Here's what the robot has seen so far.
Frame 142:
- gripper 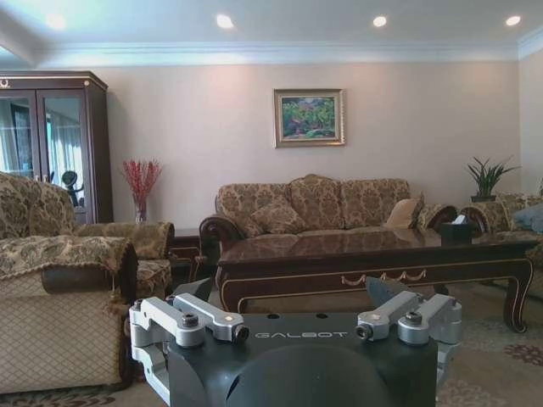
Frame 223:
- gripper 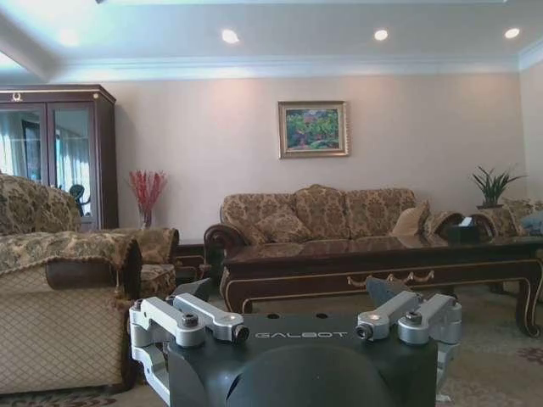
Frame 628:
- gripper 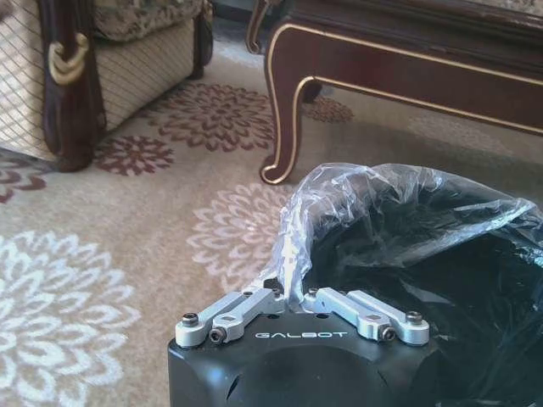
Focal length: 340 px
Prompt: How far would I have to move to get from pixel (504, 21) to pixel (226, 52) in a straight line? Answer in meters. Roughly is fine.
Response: 1.5 metres

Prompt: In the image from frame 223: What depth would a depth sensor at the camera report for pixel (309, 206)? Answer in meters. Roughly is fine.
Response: 3.4 metres

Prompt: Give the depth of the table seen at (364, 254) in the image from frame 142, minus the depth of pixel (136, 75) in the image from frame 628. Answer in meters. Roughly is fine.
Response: 0.7 metres

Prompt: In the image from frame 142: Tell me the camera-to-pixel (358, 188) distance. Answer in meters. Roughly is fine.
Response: 3.5 metres

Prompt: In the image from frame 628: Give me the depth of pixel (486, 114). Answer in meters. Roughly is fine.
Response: 0.7 metres

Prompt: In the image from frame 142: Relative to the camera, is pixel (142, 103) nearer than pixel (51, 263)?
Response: no

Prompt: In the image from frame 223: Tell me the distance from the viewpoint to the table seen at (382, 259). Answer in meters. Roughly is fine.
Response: 1.7 metres

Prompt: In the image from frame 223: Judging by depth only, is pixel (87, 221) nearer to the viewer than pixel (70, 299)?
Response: no

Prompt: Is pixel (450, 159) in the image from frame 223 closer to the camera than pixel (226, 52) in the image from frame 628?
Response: no

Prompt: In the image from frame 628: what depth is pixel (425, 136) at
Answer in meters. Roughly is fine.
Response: 1.4 metres

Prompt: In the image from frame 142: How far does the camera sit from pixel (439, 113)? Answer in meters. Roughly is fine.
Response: 3.8 metres

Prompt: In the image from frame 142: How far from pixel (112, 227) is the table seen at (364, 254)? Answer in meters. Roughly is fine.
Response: 1.6 metres

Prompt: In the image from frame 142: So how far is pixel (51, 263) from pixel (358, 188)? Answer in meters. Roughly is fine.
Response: 2.9 metres

